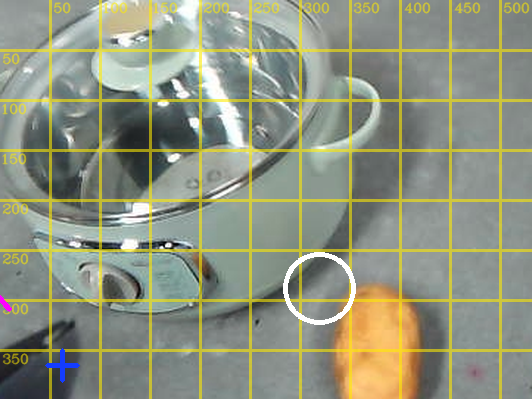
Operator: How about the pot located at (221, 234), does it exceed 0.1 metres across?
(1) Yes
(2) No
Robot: 1
